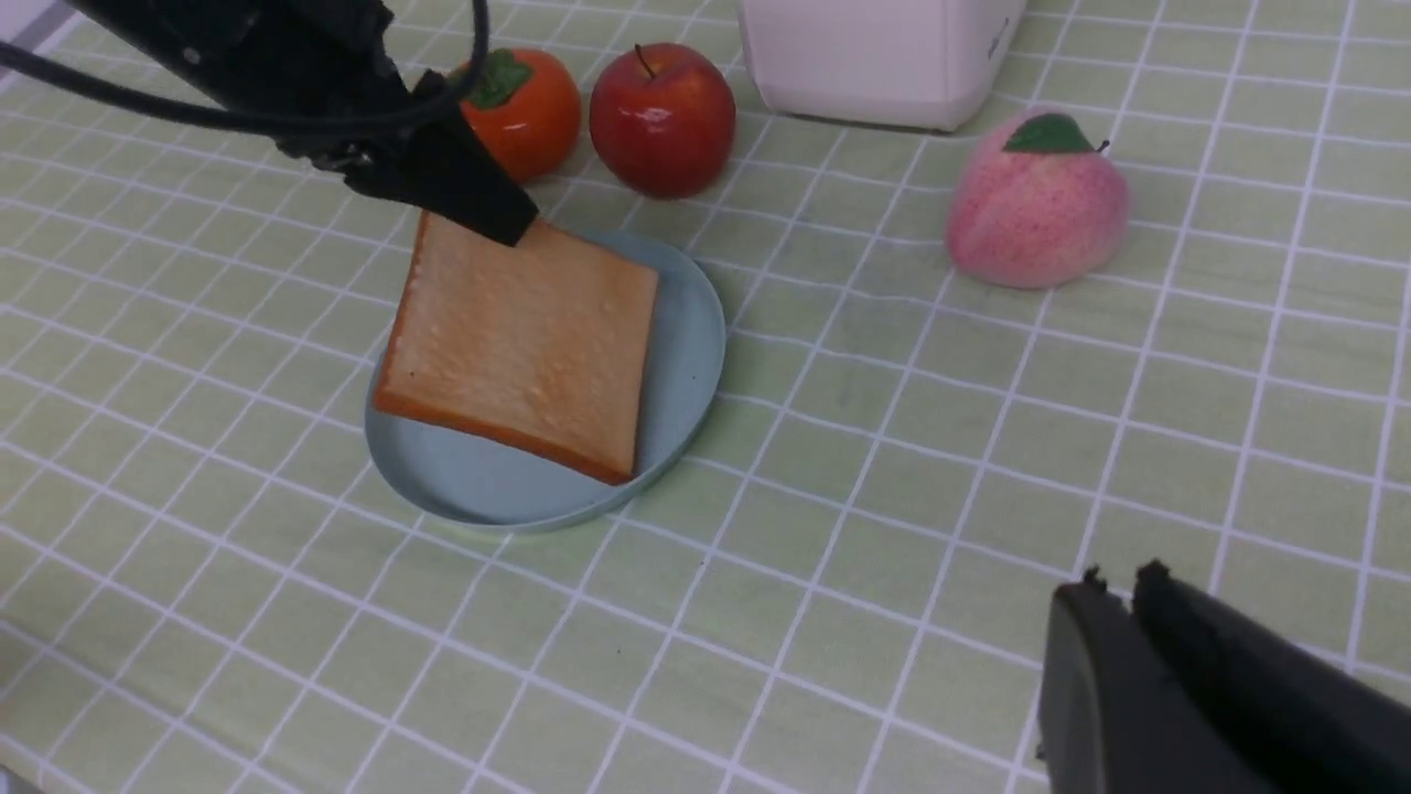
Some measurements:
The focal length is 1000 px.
- If the arm must grab whichever item is horizontally nearer the left edge of the image, which does it take, the bread near (521,329) or the pink peach near (1036,227)?
- The bread
- From the camera's view, a person staring at the pink peach near (1036,227) hears 'look at the bread near (521,329)'. Which way do they turn, right or left?
- Left
- To spot the plate near (467,478) near the beginning of an edge-to-edge sweep of the photo, should the sweep begin at the right or left edge?
- Left
